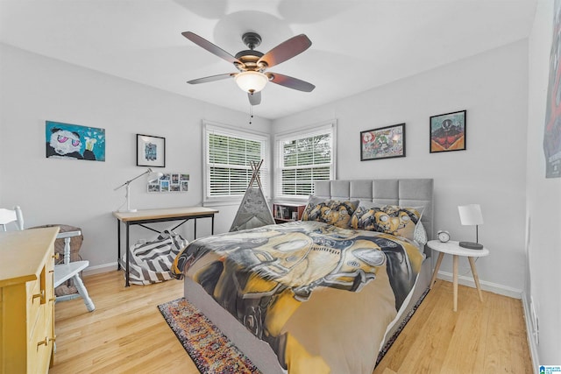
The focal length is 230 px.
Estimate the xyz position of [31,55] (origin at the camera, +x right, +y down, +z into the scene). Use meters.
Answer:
(-2.72, -1.43, 2.49)

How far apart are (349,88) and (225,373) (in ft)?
11.4

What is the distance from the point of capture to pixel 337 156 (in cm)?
378

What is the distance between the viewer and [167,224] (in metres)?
3.50

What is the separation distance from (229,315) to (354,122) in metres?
3.12

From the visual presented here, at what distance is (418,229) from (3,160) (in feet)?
14.5

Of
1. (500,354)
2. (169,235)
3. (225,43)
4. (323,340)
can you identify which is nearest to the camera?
(323,340)

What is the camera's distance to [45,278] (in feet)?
3.82

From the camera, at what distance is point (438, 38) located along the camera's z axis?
2.21 metres

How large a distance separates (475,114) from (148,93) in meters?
4.13

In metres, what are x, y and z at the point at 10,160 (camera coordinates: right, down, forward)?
(-2.84, -0.28, 2.40)

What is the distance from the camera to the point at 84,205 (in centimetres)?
282

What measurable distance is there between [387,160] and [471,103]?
106 centimetres

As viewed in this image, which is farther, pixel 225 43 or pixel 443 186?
pixel 443 186

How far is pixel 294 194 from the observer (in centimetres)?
459

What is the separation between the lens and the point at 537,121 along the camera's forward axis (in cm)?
160

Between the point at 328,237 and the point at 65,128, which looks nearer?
the point at 328,237

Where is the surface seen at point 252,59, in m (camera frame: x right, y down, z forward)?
(-0.24, -1.09, 1.95)

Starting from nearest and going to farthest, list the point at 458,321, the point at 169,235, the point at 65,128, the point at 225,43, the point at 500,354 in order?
1. the point at 500,354
2. the point at 458,321
3. the point at 225,43
4. the point at 65,128
5. the point at 169,235

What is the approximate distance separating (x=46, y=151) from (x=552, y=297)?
4.29 meters

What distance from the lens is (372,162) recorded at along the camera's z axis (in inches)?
132

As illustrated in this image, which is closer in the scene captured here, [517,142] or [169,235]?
[517,142]

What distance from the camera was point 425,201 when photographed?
2.69m
